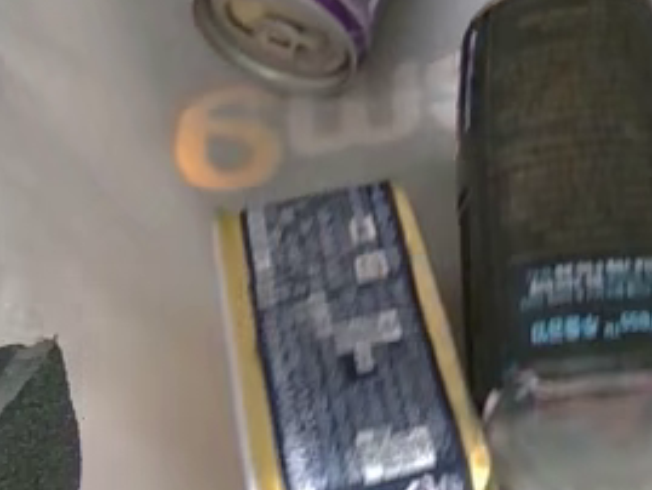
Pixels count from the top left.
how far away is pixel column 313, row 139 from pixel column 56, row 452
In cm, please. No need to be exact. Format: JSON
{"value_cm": 21}
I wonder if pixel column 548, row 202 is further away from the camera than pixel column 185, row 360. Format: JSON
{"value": false}
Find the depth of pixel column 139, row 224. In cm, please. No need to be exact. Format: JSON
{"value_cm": 31}
